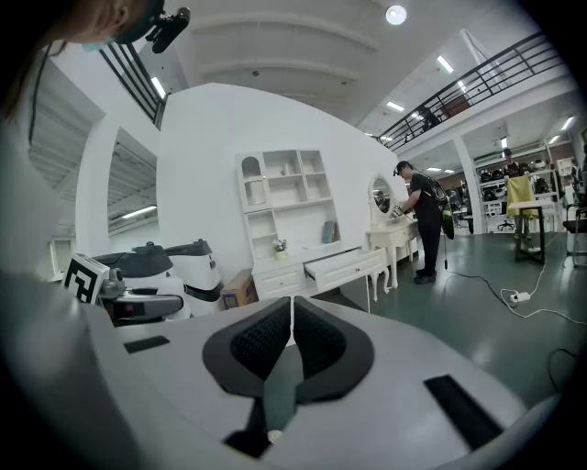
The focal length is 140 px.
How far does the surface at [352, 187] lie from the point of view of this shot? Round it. about 188 cm
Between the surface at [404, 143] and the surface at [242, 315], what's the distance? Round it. about 530 cm
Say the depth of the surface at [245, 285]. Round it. about 104 cm
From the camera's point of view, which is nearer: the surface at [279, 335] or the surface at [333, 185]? the surface at [279, 335]
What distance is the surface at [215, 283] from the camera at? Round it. about 108 cm
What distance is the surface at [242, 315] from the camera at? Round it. about 8 cm
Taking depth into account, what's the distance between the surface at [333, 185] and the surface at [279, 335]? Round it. about 192 cm
